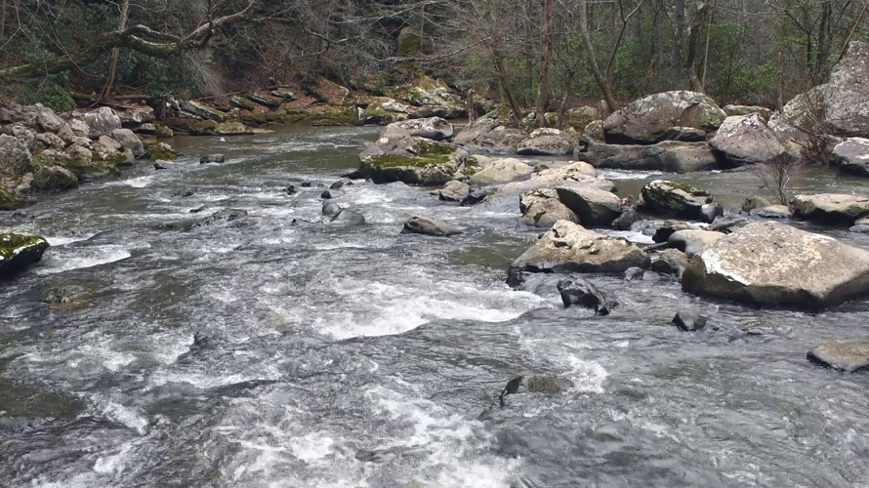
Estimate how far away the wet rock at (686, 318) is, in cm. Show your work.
Edges: (671, 320), (706, 320)
Physical span ≈ 30.8 cm
Span in pixels = 706 - 671 = 35 px
Focal length ≈ 750 px
Depth = focal length × physical span / span in pixels = 750 × 30.8 / 35 = 660.0 cm
